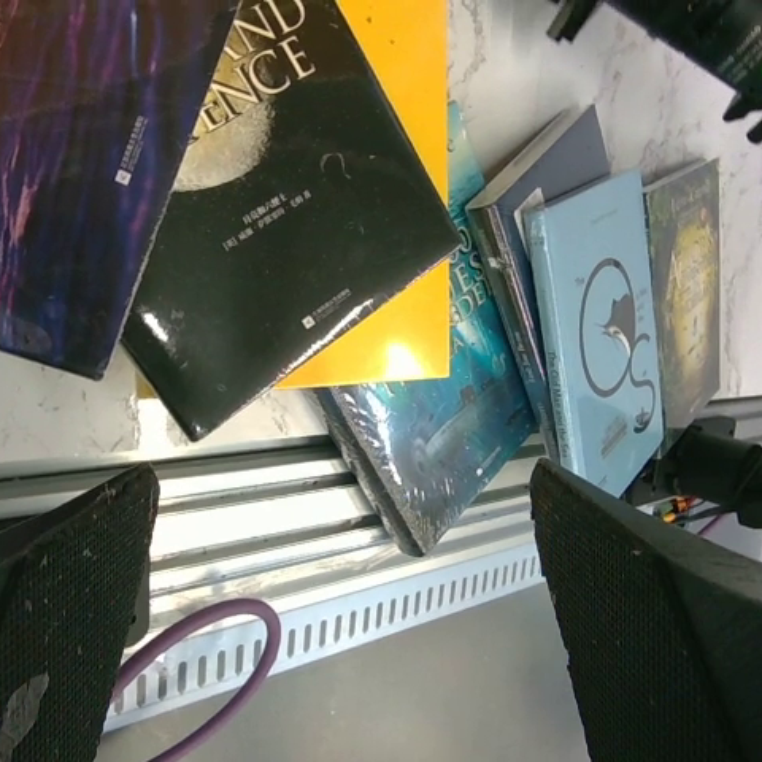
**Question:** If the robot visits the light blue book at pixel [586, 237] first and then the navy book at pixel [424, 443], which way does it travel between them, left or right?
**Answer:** Left.

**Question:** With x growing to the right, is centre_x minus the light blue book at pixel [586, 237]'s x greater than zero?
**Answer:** No.

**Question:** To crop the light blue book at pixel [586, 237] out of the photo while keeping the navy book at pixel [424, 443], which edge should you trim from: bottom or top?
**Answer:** Top.

